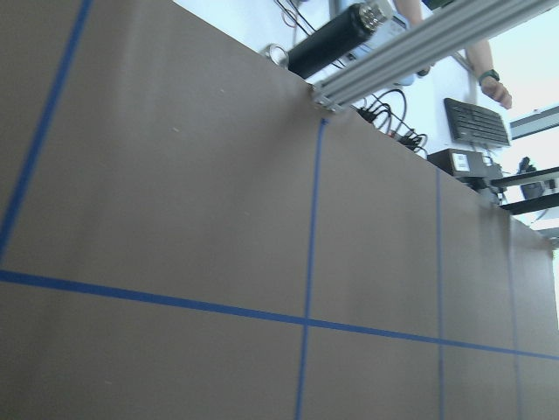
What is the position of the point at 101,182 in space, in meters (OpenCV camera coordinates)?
(-0.195, -0.032, 0.444)

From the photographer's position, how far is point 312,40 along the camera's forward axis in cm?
77.2

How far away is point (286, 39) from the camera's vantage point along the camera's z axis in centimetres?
84.9

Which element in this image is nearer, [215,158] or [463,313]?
[215,158]

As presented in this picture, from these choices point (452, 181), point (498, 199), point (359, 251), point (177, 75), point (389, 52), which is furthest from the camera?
point (498, 199)

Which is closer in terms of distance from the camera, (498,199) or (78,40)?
(78,40)

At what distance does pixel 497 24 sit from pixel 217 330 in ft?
1.721

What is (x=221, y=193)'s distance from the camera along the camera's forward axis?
0.544 m

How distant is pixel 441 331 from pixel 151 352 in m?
0.627

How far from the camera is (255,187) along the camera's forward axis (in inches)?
23.04

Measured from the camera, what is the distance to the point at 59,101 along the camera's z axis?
432 millimetres

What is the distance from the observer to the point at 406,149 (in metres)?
0.886

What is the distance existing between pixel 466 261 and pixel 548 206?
431 mm

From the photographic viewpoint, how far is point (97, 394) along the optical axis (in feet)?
1.318

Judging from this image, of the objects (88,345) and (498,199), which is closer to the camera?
(88,345)

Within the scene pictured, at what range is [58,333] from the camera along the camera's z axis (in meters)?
0.390

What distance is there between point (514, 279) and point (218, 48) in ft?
3.399

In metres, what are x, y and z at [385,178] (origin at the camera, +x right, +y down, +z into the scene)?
(0.212, -0.067, 0.810)

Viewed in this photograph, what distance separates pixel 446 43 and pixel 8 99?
534 mm

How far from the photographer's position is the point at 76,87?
0.445m

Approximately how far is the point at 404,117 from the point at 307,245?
0.639 m

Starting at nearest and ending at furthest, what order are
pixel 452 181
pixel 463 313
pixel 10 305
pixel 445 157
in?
pixel 10 305 < pixel 463 313 < pixel 452 181 < pixel 445 157

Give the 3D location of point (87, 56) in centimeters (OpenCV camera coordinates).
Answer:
(-21.9, -17.7, 46.1)
